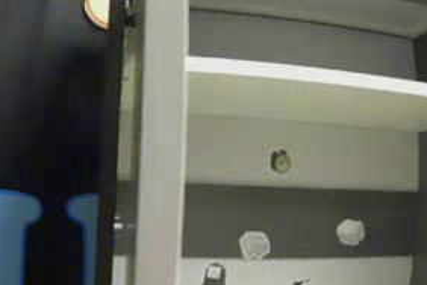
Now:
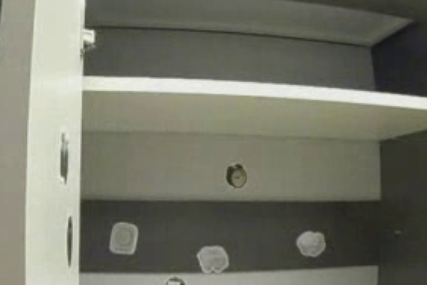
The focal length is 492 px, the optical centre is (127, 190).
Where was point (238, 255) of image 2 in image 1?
[279, 241]
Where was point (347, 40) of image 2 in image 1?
[393, 31]
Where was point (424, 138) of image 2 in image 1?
out of view
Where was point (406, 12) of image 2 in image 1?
out of view
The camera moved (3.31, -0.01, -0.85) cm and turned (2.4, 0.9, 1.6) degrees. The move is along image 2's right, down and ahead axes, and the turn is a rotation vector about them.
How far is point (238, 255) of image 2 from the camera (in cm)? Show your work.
In image 1: (279, 241)
Lens distortion: too large to triangulate
Estimated depth ≈ 45.0 cm
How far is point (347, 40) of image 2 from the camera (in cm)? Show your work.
In image 1: (393, 31)
Lens distortion: too large to triangulate
Estimated depth ≈ 42.6 cm
